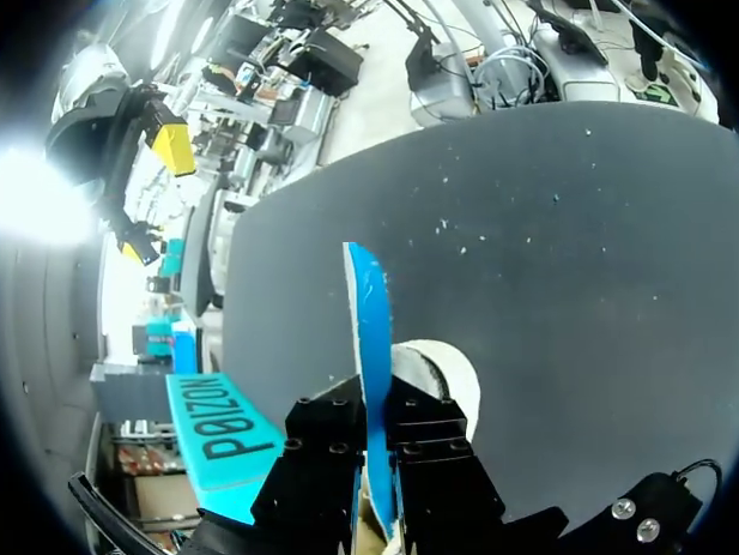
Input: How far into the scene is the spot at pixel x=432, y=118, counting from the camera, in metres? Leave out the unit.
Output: 0.80
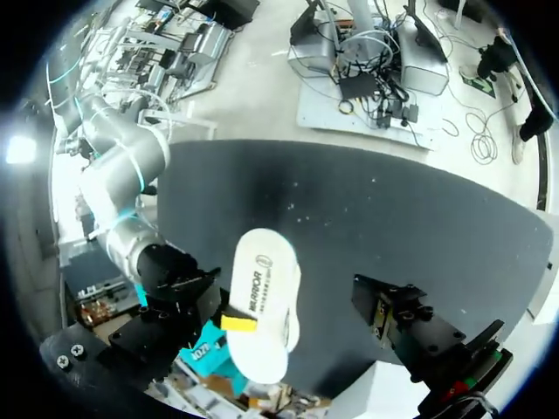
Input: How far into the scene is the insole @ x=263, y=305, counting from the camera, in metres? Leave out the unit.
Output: 0.17
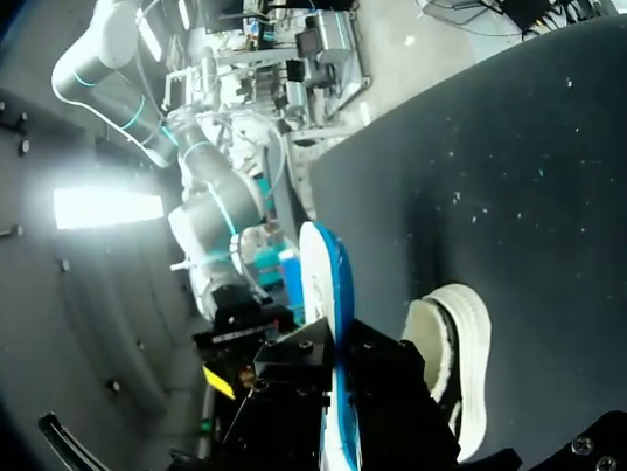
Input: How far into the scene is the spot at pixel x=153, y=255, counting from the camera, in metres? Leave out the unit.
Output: 3.97
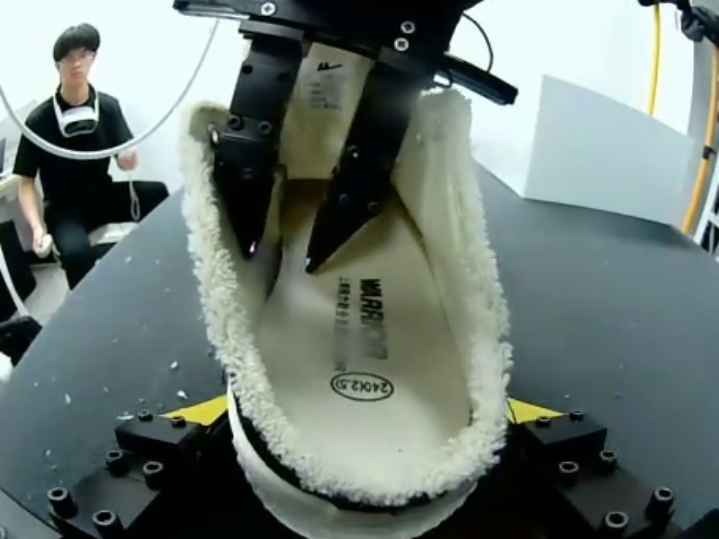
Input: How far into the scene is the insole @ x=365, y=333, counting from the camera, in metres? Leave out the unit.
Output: 0.11
